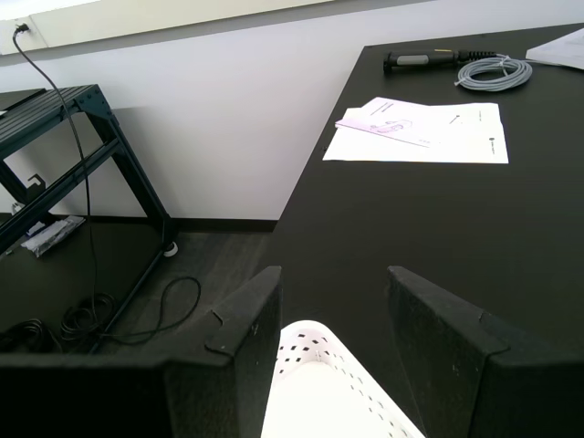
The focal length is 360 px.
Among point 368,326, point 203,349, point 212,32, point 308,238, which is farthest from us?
point 212,32

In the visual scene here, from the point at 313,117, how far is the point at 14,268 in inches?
67.33

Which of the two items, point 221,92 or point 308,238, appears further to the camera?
point 221,92

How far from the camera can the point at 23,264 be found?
181.1 cm

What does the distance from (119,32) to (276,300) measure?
1.435m

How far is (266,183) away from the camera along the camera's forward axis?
61.43 inches

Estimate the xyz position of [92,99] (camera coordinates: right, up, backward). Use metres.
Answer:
(-0.790, 0.459, -1.339)

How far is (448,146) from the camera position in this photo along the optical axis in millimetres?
567

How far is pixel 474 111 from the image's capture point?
638mm

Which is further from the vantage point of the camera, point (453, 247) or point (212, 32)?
point (212, 32)

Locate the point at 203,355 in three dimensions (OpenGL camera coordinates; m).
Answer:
(-0.015, -0.021, -0.056)

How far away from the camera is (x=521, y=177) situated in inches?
18.87

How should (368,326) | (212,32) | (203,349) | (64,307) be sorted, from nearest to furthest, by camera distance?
(203,349), (368,326), (212,32), (64,307)

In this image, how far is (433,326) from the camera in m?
0.075

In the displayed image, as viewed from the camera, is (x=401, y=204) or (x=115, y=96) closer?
(x=401, y=204)

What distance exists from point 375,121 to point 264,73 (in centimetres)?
67.4

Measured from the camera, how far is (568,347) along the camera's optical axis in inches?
11.88

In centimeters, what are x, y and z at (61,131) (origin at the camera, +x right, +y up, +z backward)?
(-107.7, 39.6, -158.6)

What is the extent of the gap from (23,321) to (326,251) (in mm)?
1650

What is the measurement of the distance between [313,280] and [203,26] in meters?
1.073

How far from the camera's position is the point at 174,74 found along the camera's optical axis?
1.293m

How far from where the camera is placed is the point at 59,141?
1630mm

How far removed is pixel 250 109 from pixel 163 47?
358mm
